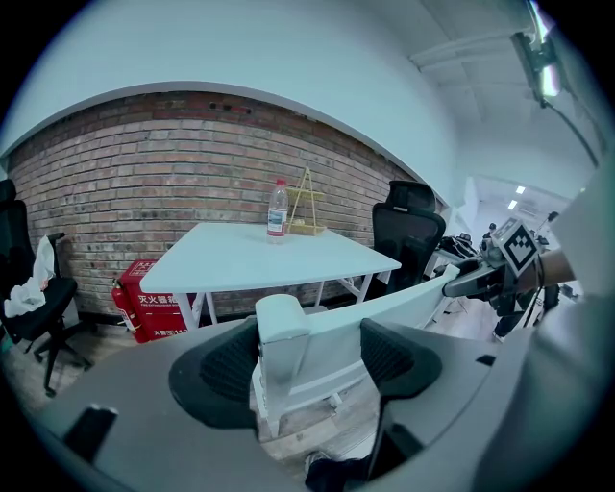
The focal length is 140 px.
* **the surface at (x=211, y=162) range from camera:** 0.589 meters
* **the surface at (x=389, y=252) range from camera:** 0.926 meters
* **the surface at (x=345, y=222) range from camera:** 1.098 meters
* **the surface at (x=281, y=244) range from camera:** 0.521 meters
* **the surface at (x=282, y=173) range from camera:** 0.770 meters
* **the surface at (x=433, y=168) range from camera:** 1.293 meters
